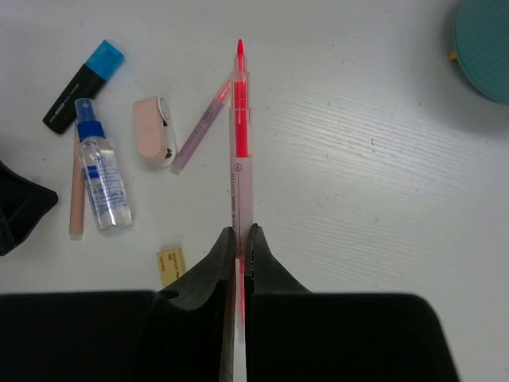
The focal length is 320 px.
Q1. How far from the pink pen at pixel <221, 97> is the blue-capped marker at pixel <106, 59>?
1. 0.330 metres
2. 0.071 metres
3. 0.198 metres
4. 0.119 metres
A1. 4

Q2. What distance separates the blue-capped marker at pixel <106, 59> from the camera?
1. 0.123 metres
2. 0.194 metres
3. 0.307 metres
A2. 3

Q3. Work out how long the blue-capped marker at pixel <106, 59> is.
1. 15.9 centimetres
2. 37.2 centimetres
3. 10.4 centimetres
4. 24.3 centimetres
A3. 3

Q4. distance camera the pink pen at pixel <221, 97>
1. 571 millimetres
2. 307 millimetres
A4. 2

